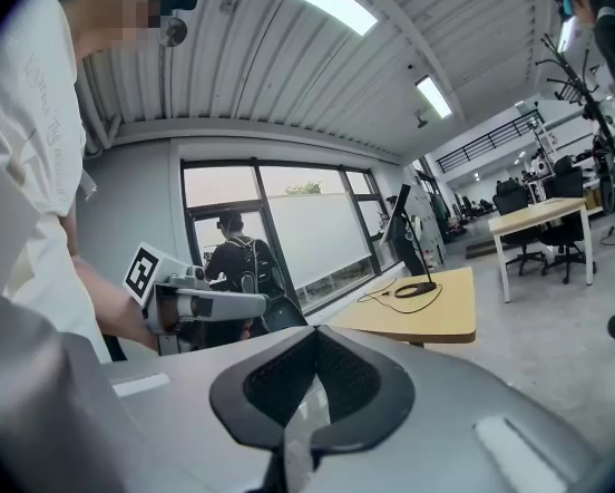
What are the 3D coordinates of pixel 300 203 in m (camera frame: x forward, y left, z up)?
(2.427, 0.110, 0.633)

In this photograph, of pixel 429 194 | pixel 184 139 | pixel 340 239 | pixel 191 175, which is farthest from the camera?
pixel 429 194

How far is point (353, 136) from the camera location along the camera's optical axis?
2637 mm

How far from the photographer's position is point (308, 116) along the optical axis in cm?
197.1

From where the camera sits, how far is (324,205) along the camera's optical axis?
2653mm

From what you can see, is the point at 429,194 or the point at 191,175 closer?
the point at 191,175

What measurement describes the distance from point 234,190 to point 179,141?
33.82 inches

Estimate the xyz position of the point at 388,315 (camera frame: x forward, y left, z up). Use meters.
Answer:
(0.628, -0.334, -0.288)

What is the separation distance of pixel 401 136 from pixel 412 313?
3812mm

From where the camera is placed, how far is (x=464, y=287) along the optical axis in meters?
0.539

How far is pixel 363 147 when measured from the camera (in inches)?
114.55

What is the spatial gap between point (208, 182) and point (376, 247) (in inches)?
115.69

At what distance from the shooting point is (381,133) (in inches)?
105.09

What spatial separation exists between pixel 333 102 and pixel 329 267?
2.300 m

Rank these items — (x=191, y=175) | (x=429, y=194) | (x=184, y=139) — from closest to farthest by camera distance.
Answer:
(x=184, y=139) → (x=191, y=175) → (x=429, y=194)

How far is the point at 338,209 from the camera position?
278.2cm

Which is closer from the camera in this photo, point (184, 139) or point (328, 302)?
point (184, 139)

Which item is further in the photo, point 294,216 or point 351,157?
point 351,157

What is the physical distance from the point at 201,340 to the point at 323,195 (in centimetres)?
271.8

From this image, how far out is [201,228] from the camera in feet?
5.509

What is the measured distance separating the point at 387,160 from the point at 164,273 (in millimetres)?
4293

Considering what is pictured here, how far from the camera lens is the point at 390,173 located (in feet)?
11.220

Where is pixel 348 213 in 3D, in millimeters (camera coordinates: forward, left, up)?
(2876, -717, 584)
